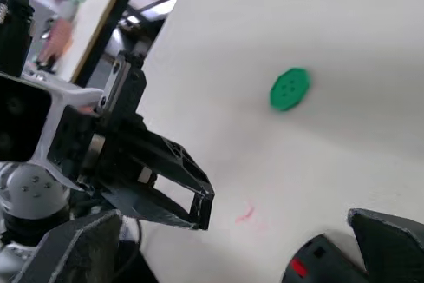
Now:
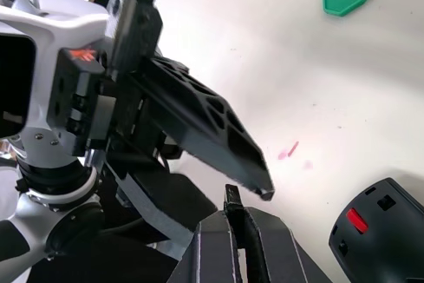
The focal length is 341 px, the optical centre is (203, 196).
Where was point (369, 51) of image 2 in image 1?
[304, 138]
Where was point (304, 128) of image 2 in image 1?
[258, 196]
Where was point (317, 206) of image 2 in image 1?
[270, 258]
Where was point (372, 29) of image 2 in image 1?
[306, 122]
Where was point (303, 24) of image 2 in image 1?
[256, 115]
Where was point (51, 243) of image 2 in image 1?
out of view
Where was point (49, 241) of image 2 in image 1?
out of view
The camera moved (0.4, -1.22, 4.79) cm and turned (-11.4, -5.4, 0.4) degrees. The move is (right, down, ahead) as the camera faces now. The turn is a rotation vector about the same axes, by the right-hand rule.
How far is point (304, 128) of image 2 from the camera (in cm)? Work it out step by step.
Match in image 1: (258, 196)
Lens distortion: small
Without the rotation = (258, 196) rotated by (11.4, 5.4, -0.4) degrees = (293, 126)
Shift in x = 293 - 304 = -11 px
Pixels from centre = 293 - 203 = 90 px
Depth = (focal length · move right - pixels from centre · move ahead) / shift = (341 · 0.4 - 90 · 4.79) / (-11) = (136.4 - 431.1) / (-11) = -294.7 / (-11) = 26.8 cm
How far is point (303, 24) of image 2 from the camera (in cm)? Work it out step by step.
Match in image 1: (256, 115)
Lens distortion: small
Without the rotation = (256, 115) rotated by (11.4, 5.4, -0.4) degrees = (294, 36)
Shift in y = 36 - 24 = 12 px
Pixels from centre = 36 - 196 = -160 px
Depth = (focal length · move down - pixels from centre · move ahead) / shift = (341 · (-1.22) - (-160) · 4.79) / 12 = (-416.02 - (-766.4)) / 12 = 350.38 / 12 = 29.2 cm
